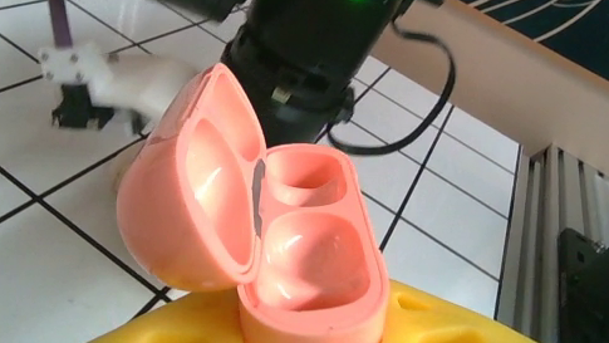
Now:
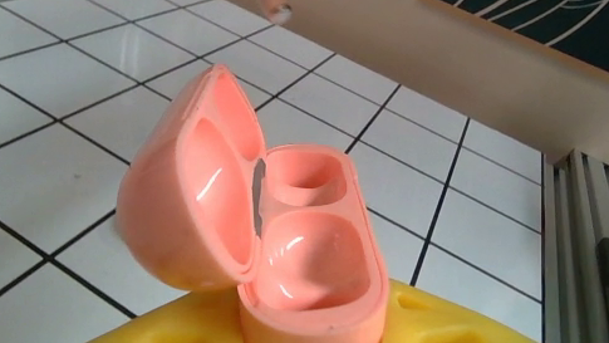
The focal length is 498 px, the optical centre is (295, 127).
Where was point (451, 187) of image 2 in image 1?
[427, 169]
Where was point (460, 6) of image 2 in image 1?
out of view
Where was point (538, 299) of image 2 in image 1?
[496, 278]
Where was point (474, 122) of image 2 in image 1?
[457, 110]
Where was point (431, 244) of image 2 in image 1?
[401, 219]
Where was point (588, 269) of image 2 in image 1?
[548, 255]
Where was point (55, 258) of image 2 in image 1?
[44, 200]
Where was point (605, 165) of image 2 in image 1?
[580, 161]
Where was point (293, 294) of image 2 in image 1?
moved
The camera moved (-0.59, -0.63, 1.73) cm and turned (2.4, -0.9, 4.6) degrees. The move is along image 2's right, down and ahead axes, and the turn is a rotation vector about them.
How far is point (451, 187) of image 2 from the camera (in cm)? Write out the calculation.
Same point in image 1: (427, 169)
Lens distortion: small
With the camera's turn undone = (427, 169) rotated by (-2.4, 0.9, -4.6) degrees = (440, 179)
Shift in x = 440 − 451 = -11 px
Pixels from centre = 440 − 295 = 145 px
Depth = (focal length × move right − pixels from centre × move ahead) ÷ shift = (498 × (-0.59) − 145 × 1.73) ÷ (-11) = (-293.82 − 250.85) ÷ (-11) = -544.67 ÷ (-11) = 49.5 cm
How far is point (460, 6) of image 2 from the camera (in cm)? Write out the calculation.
Same point in image 1: out of view, so can't triangulate
Estimated depth ≈ 67.5 cm
